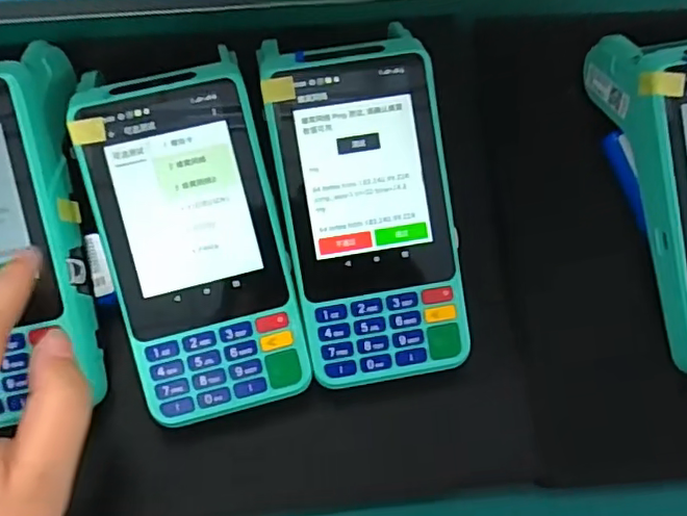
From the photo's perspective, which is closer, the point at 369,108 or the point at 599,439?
the point at 369,108

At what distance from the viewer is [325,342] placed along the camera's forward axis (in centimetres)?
26.4

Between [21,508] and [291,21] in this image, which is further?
[291,21]

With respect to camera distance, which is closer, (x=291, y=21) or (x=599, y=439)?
(x=291, y=21)

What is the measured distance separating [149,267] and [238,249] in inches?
1.52

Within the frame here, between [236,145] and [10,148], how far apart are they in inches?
3.55

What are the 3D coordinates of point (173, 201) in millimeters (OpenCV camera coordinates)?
(-72, -24, 255)

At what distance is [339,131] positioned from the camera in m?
0.261

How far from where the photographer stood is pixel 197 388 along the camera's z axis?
258 millimetres

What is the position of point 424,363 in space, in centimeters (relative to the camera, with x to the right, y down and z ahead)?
(3.6, 4.7, 26.9)

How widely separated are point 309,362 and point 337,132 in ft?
0.332

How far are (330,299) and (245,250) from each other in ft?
0.141

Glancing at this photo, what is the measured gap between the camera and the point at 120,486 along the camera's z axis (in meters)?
0.270

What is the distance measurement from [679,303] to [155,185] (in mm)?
241

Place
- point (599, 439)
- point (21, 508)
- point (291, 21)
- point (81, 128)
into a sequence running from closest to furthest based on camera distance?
point (21, 508) < point (81, 128) < point (291, 21) < point (599, 439)

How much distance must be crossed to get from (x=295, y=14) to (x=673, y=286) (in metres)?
0.245

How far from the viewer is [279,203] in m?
0.261

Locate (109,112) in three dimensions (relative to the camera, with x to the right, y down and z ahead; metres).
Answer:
(-0.097, -0.061, 0.250)

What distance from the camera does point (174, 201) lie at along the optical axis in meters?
0.255

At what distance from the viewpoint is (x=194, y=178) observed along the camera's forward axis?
25.6 cm

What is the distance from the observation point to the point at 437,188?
0.265m

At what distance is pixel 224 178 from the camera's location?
258 mm

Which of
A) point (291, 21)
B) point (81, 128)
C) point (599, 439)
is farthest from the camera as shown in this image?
point (599, 439)
